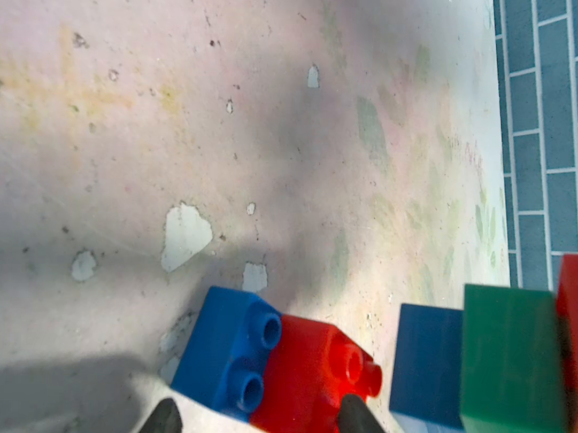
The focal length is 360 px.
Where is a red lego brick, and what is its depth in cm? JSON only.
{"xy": [320, 366], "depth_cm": 9.9}
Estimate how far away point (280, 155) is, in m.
0.14
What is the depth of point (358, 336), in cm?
18.6
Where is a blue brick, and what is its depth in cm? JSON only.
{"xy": [234, 338], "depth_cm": 10.1}
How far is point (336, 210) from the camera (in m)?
0.17
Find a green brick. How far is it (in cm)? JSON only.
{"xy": [513, 384], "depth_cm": 8.2}
